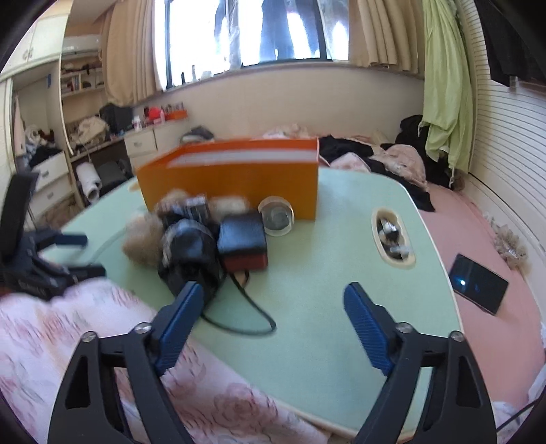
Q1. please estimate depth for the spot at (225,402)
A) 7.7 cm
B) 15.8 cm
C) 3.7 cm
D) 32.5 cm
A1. A

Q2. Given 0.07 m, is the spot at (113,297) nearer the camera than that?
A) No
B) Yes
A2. A

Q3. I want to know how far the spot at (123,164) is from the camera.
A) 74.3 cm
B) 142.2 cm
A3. B

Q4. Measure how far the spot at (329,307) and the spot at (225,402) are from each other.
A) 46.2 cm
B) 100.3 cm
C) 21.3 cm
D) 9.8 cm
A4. D

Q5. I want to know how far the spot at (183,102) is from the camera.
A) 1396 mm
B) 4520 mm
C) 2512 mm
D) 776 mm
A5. A

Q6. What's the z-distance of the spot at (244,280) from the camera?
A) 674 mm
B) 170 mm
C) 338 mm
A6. B

